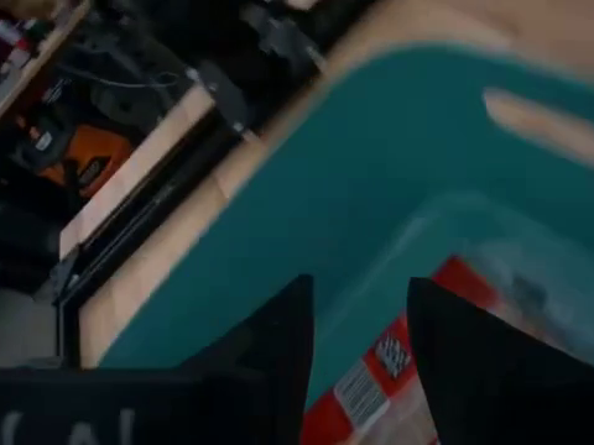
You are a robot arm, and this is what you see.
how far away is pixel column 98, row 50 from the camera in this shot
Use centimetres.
Around 281.3 cm.

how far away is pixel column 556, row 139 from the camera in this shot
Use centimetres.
Around 23.3 cm.

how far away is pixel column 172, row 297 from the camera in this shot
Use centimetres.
Around 23.6 cm.

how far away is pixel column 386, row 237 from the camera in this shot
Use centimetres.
Around 26.7 cm.

